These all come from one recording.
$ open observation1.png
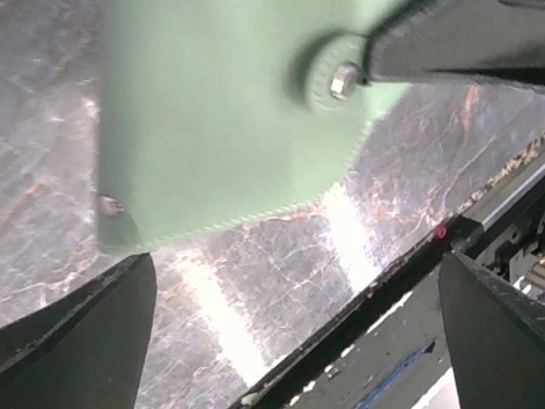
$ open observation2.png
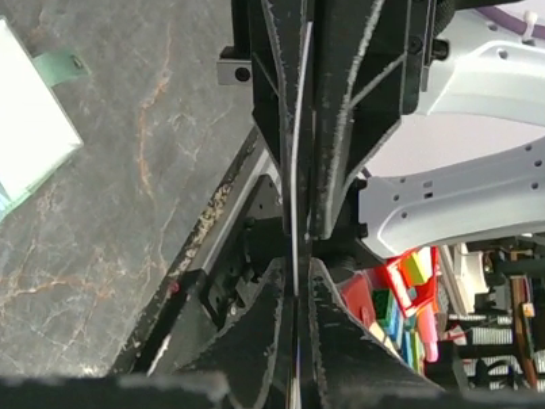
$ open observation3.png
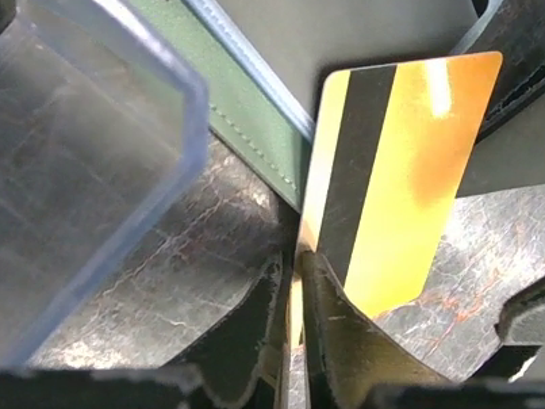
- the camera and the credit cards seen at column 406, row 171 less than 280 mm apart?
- Yes
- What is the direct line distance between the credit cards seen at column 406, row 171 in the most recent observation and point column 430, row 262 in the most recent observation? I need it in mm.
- 44 mm
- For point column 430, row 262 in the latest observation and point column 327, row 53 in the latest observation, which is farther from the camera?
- Point column 430, row 262 in the latest observation
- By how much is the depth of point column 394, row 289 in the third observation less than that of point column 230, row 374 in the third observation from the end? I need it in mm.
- 141 mm
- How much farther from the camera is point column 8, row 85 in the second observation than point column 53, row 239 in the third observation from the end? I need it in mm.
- 139 mm
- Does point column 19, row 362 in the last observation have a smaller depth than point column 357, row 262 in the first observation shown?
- Yes
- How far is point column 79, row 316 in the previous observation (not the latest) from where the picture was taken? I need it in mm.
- 409 mm
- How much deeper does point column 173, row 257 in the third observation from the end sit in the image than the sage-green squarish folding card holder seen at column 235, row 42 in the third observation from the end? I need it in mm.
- 138 mm
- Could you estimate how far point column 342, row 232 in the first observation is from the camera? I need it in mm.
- 331 mm
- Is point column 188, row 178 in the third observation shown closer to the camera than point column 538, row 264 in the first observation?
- Yes
